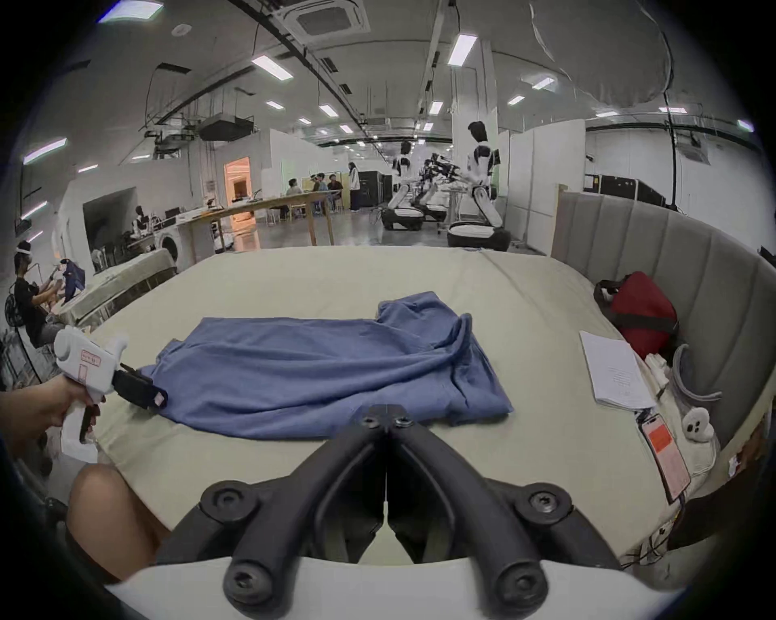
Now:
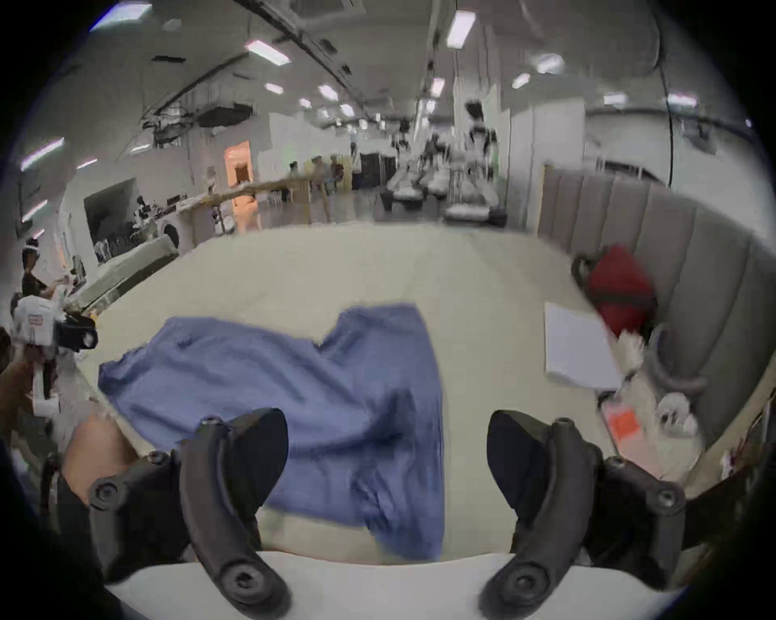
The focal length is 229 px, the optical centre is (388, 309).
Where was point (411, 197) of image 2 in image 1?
[411, 217]
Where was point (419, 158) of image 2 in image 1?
[418, 178]
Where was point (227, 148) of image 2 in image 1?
[227, 163]
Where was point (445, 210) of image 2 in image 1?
[448, 230]
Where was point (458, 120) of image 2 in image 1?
[457, 141]
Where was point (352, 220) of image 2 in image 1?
[350, 239]
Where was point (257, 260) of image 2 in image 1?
[270, 282]
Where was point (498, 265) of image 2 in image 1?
[527, 292]
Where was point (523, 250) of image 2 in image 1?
[543, 274]
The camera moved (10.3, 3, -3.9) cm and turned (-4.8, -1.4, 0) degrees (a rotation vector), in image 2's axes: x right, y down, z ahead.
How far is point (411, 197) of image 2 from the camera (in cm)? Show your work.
Same point in image 1: (411, 217)
Lens distortion: too large to triangulate
Depth ≈ 351.3 cm
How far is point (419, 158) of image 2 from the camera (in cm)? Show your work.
Same point in image 1: (418, 178)
Lens distortion: too large to triangulate
Depth ≈ 330.7 cm
